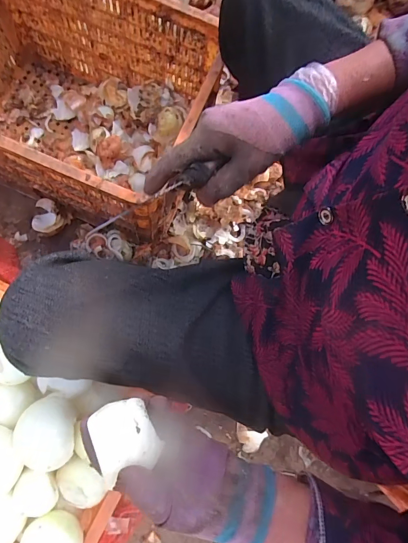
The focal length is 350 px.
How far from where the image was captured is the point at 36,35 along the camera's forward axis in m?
0.738

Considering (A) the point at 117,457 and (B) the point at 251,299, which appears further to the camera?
(B) the point at 251,299

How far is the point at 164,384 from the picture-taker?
367 mm

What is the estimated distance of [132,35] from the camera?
25.98 inches

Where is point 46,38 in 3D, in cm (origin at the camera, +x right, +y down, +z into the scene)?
(-34.1, -49.9, 73.5)

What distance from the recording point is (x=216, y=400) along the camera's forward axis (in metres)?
0.391

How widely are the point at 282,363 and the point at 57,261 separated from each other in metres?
0.269

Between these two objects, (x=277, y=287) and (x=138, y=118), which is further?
(x=138, y=118)

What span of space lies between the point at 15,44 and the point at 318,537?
987mm

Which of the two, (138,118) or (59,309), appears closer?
(59,309)

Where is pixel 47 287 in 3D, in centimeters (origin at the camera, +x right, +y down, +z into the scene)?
(-15.7, 1.7, 33.8)

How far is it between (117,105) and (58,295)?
0.600m

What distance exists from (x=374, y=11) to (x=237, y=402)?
91.7 centimetres

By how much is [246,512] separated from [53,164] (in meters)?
0.505

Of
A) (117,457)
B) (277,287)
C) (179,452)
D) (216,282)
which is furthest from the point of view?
(216,282)

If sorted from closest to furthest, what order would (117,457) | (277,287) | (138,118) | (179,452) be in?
1. (117,457)
2. (179,452)
3. (277,287)
4. (138,118)

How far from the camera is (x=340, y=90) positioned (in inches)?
12.97

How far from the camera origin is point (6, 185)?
0.771 meters

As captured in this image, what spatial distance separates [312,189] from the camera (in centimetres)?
32.5

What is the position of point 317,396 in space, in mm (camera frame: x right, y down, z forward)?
(104, 116, 334)

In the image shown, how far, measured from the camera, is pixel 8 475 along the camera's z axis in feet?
1.262

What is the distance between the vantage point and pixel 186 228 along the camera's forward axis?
0.804 meters

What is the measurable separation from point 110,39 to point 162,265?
1.521ft
